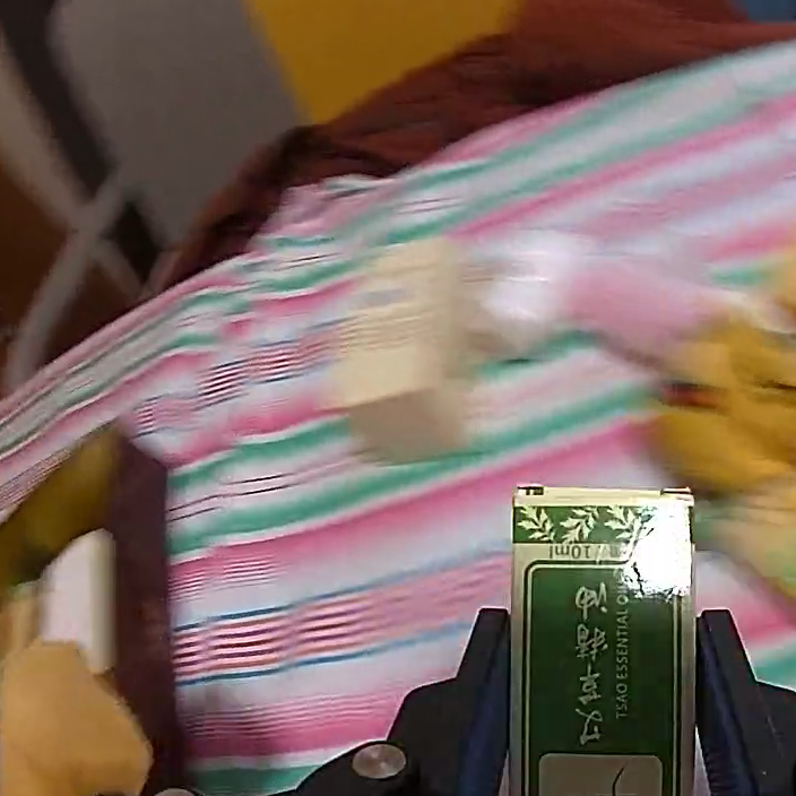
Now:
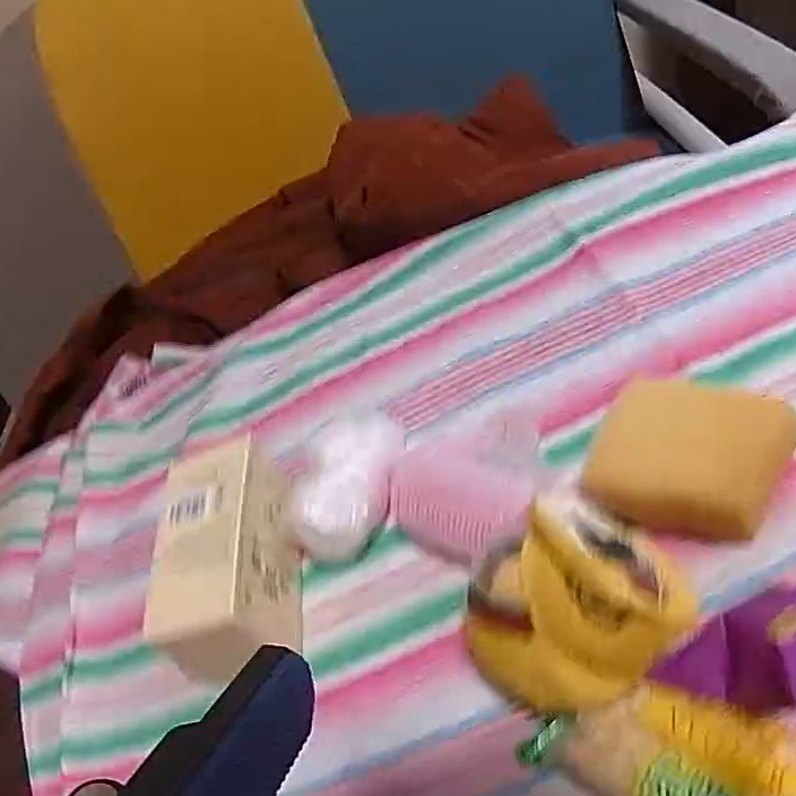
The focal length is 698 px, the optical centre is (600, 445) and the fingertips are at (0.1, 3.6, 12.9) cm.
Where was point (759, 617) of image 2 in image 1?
out of view
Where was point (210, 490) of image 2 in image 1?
[405, 281]
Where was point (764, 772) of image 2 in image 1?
out of view
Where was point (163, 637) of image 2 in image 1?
[354, 410]
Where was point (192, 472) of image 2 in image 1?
[384, 268]
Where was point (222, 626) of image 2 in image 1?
[413, 395]
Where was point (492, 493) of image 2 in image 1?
[680, 301]
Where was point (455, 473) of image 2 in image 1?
[643, 281]
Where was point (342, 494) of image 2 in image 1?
[533, 293]
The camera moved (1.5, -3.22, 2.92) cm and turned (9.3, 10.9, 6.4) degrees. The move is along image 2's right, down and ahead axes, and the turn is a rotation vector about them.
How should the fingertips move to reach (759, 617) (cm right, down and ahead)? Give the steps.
In image 1: out of view, so can't triangulate
Estimated depth ≈ 18.9 cm
Right of the camera ≈ 4.5 cm
Down from the camera ≈ 4.9 cm
From the fingertips = (right, down, depth) − fingertips = (4.5, 4.9, 18.9) − (0.1, 3.6, 12.9) = (4.4, 1.3, 6.0) cm
If I closed now, would that point be between the fingertips? no
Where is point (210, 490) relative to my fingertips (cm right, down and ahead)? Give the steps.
In image 1: (405, 281)
Lens distortion: too large to triangulate
Estimated depth ≈ 26.9 cm
Right of the camera ≈ -16.9 cm
Down from the camera ≈ 2.0 cm
From the fingertips = (right, down, depth) − fingertips = (-16.9, 2.0, 26.9) − (0.1, 3.6, 12.9) = (-17.0, -1.6, 14.0) cm
If I closed now, would that point be between the fingertips? no
